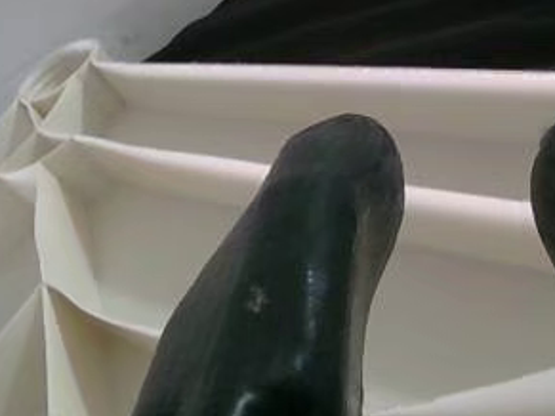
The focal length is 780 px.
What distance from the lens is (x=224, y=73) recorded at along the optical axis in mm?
395

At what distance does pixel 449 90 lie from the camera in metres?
0.298

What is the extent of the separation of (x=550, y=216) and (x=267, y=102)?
0.955 feet

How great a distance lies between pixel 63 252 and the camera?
0.376m

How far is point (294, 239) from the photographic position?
0.222 feet

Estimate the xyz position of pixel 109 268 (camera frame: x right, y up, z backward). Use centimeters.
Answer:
(-7.4, -2.6, -36.8)

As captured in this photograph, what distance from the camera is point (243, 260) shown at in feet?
0.221

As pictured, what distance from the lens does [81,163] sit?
42.8 cm

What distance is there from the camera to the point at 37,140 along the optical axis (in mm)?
455

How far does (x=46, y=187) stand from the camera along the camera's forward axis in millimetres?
419

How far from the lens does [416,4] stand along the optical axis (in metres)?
0.408

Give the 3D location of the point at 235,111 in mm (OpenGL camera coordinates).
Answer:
(-21, 49, -396)

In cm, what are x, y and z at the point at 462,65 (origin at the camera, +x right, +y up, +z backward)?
(8.6, 6.6, -34.7)

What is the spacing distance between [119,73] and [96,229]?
4.15 inches

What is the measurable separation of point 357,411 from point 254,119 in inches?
12.85
